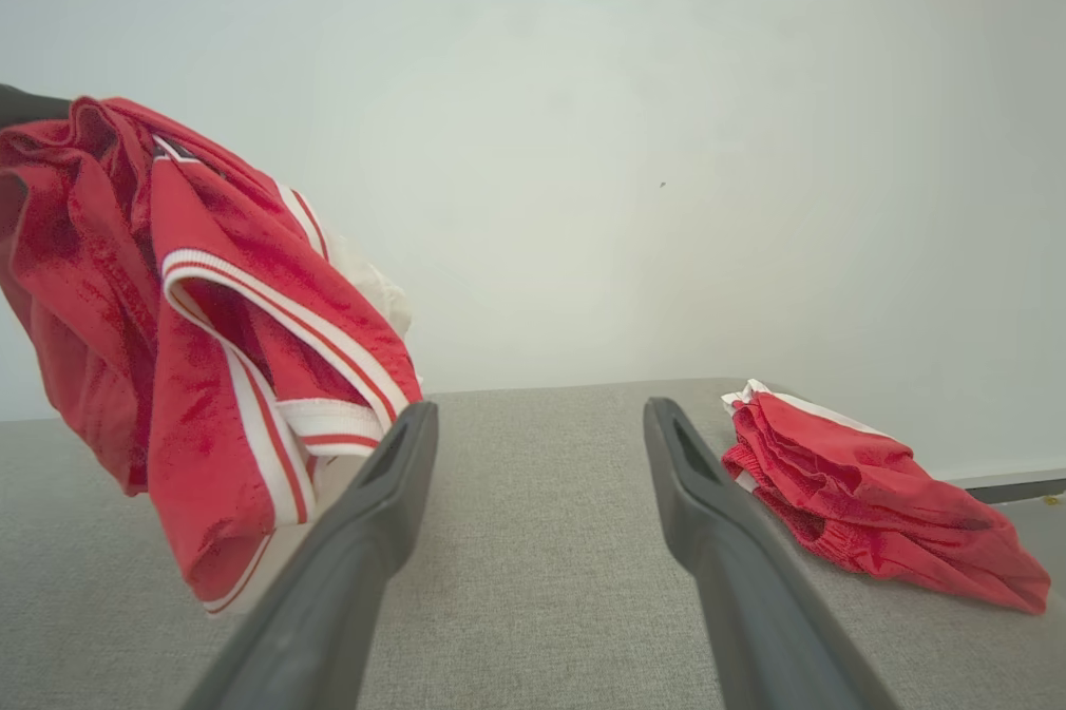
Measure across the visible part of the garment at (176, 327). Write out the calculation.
True size: about 13.0 cm
Edges: (61, 415), (316, 222)
Size in the image = sqrt((316 - 61)^2 + (415 - 222)^2) = 320 px
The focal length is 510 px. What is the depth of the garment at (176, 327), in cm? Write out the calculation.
Depth = focal length * true size / size in the image = 510 * 13.0 / 320 = 20.7 cm
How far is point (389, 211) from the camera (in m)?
0.62
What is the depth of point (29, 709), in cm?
22.3
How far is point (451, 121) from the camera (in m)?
0.59
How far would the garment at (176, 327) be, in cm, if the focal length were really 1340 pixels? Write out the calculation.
Depth = focal length * true size / size in the image = 1340 * 13.0 / 320 = 54.4 cm
